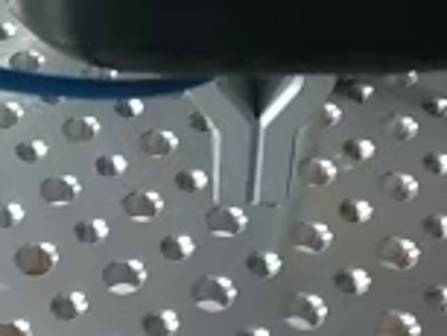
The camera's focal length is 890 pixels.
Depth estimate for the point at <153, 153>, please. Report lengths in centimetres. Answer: ~22.5 centimetres
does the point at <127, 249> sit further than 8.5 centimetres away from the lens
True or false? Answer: true
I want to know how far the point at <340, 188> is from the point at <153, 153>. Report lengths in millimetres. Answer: ~48 millimetres
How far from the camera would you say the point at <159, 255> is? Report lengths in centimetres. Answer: ~19.8 centimetres
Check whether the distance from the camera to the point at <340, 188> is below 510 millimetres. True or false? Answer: true
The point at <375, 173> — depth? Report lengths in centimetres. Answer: ~22.1 centimetres
